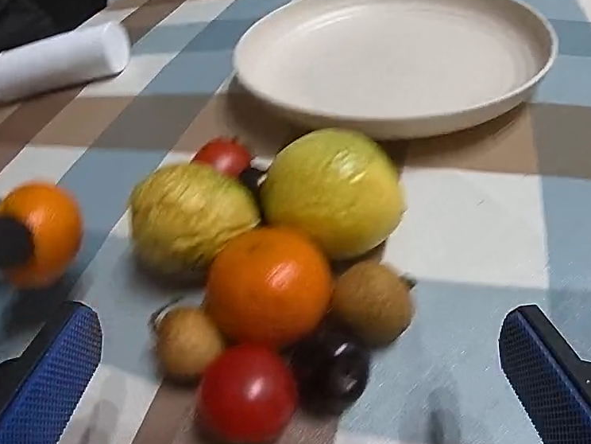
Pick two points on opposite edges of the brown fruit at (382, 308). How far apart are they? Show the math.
Actual size ≈ 2.9 cm
Edges: (342, 274), (406, 328)
Size in pixels = √((406 - 342)² + (328 - 274)²) = 84 px
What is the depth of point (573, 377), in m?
0.08
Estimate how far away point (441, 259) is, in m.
0.19
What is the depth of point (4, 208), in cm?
16.3
